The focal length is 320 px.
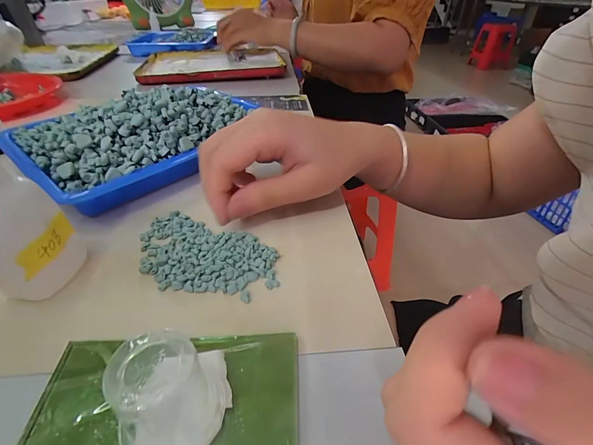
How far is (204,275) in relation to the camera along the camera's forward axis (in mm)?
184

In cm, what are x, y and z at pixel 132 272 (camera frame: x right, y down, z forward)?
(-9.7, 3.0, 18.8)

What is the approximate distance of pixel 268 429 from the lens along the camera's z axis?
0.121m

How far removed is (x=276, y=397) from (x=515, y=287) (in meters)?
1.262

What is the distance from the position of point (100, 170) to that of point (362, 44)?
515 millimetres

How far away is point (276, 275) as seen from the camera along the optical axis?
0.187 m

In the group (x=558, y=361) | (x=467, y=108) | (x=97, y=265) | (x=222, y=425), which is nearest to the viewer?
(x=558, y=361)

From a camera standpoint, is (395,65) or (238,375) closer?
(238,375)

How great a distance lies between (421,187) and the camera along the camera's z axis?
285 mm

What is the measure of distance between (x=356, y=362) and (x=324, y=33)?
1.896 feet

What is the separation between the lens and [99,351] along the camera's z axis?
144 mm

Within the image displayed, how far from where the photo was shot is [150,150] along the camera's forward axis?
243 millimetres

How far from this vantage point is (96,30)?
41.79 inches

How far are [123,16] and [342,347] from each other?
1.760 meters

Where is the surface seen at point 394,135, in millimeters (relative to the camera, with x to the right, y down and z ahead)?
(81, -72, 260)

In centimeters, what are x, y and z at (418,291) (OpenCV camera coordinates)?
(44.6, 25.4, 116.0)

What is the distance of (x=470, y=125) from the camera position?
2.204 meters

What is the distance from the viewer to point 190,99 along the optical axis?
0.314 meters

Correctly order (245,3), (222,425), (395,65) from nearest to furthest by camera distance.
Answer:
(222,425) → (395,65) → (245,3)

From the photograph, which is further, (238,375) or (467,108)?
(467,108)

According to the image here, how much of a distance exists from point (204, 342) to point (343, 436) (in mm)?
72

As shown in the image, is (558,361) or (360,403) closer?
(558,361)

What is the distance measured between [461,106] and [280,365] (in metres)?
2.722
